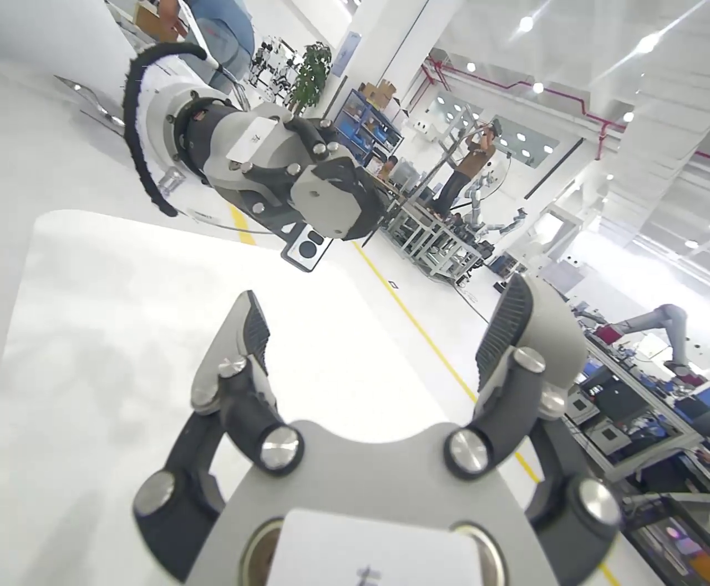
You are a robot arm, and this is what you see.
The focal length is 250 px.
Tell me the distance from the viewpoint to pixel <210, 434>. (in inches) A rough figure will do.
3 in, roughly.
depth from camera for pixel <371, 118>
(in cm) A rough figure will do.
About 461 cm from the camera.
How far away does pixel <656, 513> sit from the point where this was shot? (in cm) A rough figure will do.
Pixel <656, 513> sits about 187 cm away.
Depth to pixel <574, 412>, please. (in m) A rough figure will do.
About 2.57 m from the camera.
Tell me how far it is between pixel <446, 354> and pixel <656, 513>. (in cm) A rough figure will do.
About 189 cm.
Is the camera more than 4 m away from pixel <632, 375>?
No
